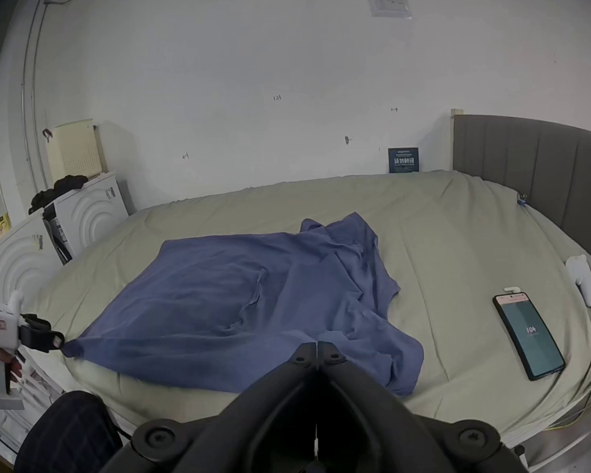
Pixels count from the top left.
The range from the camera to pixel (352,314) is 29.8 centimetres.
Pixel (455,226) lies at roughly 48.1 centimetres from the camera.
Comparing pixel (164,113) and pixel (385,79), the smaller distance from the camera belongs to pixel (385,79).
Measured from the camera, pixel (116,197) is 131.6 centimetres away.
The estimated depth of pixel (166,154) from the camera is 131.7 centimetres.
